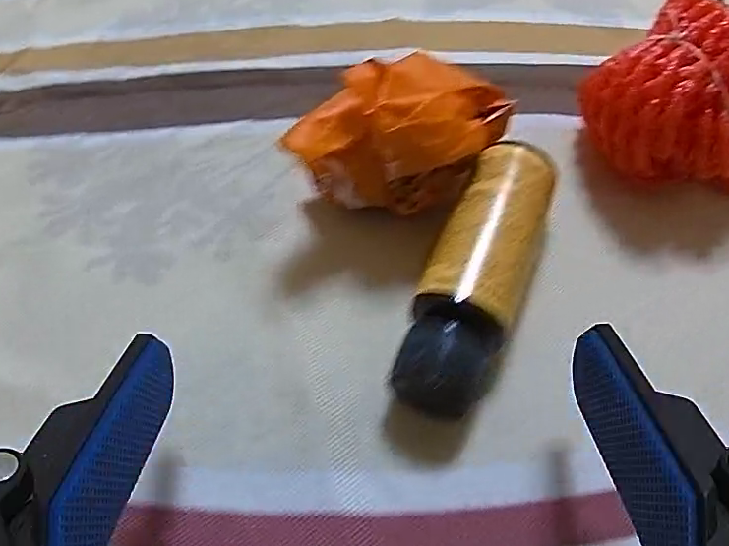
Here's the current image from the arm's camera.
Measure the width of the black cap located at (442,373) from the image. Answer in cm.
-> 2.1 cm
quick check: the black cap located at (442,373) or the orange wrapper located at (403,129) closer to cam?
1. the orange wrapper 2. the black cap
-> 2
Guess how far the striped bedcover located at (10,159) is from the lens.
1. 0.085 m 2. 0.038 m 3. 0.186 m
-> 3
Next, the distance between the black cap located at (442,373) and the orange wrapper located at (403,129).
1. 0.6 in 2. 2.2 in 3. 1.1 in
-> 2
